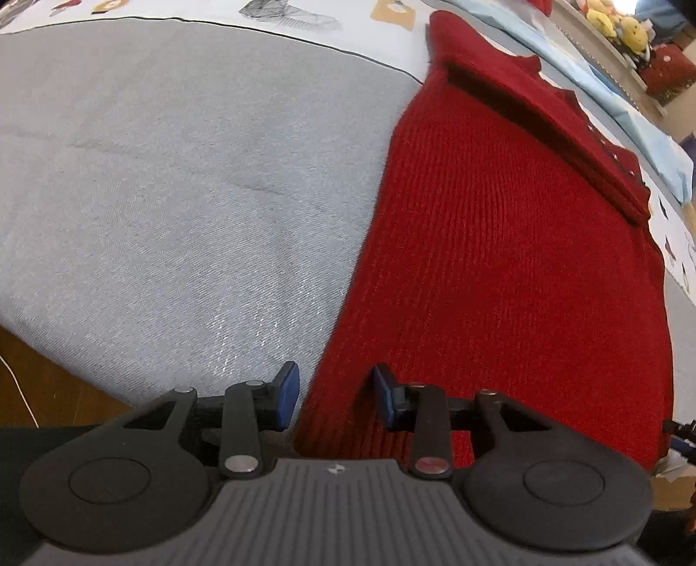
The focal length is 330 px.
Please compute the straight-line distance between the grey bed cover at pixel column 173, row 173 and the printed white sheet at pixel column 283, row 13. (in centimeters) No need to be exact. 26 cm
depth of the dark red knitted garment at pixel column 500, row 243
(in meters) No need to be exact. 0.22 m
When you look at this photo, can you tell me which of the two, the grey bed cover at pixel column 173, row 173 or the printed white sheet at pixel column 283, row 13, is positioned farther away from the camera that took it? The printed white sheet
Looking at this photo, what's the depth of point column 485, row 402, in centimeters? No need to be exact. 9 cm
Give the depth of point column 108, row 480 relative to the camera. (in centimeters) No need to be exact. 4 cm
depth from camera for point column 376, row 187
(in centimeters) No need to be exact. 22 cm
